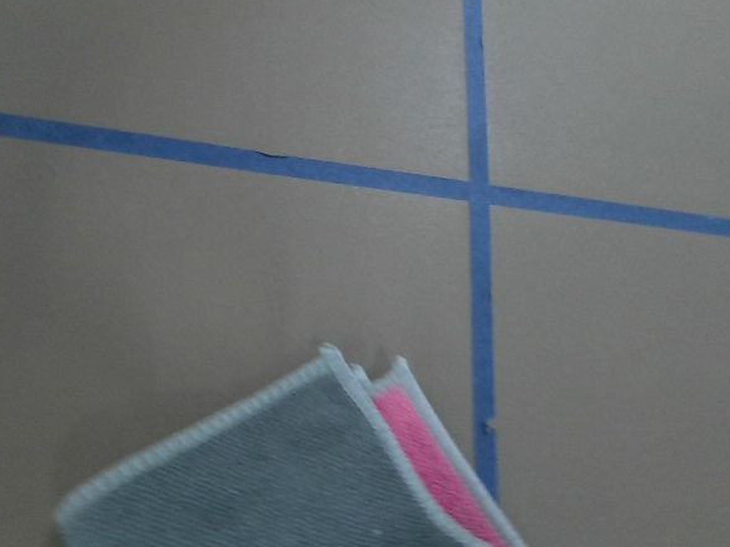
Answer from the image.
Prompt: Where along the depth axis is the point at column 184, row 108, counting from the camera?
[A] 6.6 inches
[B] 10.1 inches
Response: [B] 10.1 inches

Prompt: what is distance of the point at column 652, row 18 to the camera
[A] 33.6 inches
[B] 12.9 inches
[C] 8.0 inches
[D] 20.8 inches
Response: [B] 12.9 inches

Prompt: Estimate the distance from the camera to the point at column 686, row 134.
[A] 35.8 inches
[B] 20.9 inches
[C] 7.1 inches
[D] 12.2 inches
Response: [D] 12.2 inches

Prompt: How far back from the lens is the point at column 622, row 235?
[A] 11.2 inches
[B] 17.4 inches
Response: [A] 11.2 inches

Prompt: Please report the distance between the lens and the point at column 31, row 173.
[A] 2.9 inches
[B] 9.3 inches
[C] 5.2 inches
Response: [B] 9.3 inches

